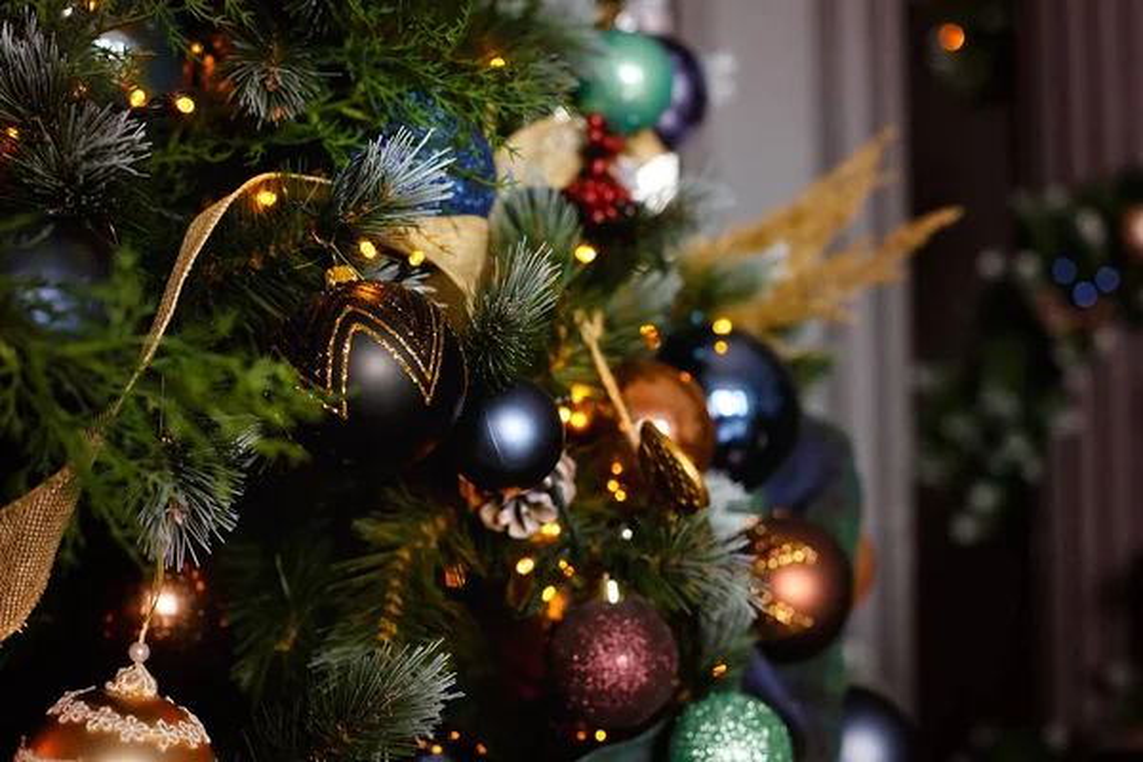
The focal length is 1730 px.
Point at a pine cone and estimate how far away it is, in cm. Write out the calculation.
Pixel: (522, 501)
Endpoints: (469, 509), (574, 486)
Size in pixels = sqrt((574 - 469)**2 + (509 - 486)**2) = 107 px
Actual size ~ 4.9 cm
Distance = focal length * actual size / size in pixels = 1730 * 4.9 / 107 = 79.2 cm
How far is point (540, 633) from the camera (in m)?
0.810
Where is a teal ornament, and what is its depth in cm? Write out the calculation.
Pixel: (629, 82)
Endpoints: (614, 128), (646, 37)
Size in pixels = sqrt((646 - 614)**2 + (128 - 37)**2) = 96 px
Actual size ~ 5.5 cm
Distance = focal length * actual size / size in pixels = 1730 * 5.5 / 96 = 99.1 cm
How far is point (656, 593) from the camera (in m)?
0.808
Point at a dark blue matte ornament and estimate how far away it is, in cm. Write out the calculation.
Pixel: (740, 399)
Endpoints: (701, 324), (776, 469)
Size in pixels = sqrt((776 - 701)**2 + (469 - 324)**2) = 163 px
Actual size ~ 8.4 cm
Distance = focal length * actual size / size in pixels = 1730 * 8.4 / 163 = 89.2 cm
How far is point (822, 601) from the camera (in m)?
0.885
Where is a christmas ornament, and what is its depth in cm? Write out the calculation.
Pixel: (376, 372)
Endpoints: (326, 290), (427, 454)
Size in pixels = sqrt((427 - 326)**2 + (454 - 290)**2) = 193 px
Actual size ~ 7.9 cm
Distance = focal length * actual size / size in pixels = 1730 * 7.9 / 193 = 70.8 cm
